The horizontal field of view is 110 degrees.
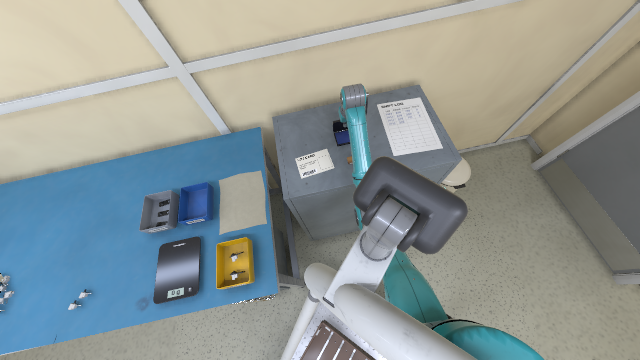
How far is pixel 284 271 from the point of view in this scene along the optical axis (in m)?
1.549

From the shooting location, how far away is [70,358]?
1535mm

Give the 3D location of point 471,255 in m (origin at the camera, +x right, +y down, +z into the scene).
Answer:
(1.057, 0.527, 1.588)

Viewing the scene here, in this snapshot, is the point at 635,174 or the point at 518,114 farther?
the point at 518,114

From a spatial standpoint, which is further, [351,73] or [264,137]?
[264,137]

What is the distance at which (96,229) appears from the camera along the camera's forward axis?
99.7 cm

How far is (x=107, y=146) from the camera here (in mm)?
1108

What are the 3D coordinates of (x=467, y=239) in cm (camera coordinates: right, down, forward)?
(106.1, 42.8, 163.6)

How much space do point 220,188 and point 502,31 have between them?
1.415 meters

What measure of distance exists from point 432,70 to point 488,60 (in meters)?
0.287

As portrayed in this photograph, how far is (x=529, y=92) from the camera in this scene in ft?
4.614

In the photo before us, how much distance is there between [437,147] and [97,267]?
4.868 ft

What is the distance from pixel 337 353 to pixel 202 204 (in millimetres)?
1047

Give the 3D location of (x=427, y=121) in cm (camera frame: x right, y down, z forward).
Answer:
(48.6, -26.4, 102.8)

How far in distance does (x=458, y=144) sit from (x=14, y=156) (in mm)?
2640

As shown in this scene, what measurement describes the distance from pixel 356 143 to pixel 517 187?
5.774 feet

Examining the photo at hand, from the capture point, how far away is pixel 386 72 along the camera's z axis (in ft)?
3.455

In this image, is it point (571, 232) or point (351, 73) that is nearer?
point (351, 73)

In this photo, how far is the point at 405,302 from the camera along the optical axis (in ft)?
1.468

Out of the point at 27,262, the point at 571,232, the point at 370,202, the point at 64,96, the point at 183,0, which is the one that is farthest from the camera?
the point at 571,232

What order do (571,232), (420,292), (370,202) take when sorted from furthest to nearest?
1. (571,232)
2. (420,292)
3. (370,202)

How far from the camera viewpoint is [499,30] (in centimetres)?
97.7

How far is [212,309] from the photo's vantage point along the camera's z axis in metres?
1.588
